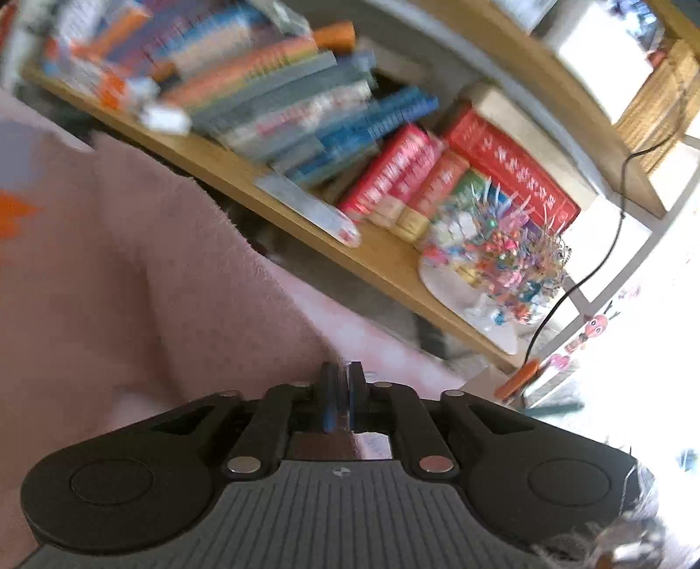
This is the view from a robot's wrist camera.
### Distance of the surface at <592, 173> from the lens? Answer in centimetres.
28.5 centimetres

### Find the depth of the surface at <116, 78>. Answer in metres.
0.290 metres

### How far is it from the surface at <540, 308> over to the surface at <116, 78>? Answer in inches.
24.4 inches

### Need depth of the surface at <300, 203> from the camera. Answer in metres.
0.373 metres

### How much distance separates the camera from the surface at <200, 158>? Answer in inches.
13.1 inches

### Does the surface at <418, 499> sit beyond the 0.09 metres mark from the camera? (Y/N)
N

